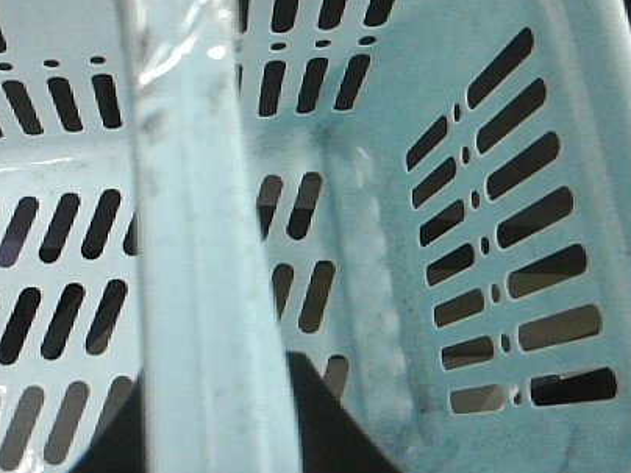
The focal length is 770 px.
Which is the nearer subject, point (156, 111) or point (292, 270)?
point (156, 111)

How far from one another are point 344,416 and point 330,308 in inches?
9.53

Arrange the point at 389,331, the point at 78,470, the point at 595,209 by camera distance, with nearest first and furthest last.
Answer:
the point at 78,470 < the point at 595,209 < the point at 389,331

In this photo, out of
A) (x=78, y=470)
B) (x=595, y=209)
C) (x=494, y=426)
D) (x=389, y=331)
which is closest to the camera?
(x=78, y=470)

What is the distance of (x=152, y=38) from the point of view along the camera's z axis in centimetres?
9.5

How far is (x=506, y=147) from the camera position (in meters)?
0.258

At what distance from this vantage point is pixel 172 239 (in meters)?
0.088

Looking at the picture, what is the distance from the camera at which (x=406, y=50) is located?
0.287 metres

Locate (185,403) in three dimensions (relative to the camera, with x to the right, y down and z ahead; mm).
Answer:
(-14, 17, 80)

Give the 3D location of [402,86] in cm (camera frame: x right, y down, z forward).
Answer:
(3.3, -5.8, 30.4)

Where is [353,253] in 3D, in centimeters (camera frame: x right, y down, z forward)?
(1.6, 0.8, 34.5)

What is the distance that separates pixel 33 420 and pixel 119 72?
0.146 metres

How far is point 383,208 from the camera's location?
34.5 cm

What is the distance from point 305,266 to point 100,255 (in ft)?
0.295

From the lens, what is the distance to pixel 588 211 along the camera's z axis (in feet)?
0.736

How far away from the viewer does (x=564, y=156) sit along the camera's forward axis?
231 mm

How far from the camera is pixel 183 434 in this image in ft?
0.261

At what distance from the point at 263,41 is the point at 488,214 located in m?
0.100

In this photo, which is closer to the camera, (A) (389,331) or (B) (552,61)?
(B) (552,61)

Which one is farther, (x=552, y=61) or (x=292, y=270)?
(x=292, y=270)

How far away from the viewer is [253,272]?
0.088 m

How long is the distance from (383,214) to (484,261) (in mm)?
75

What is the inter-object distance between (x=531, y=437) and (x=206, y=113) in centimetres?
19.4
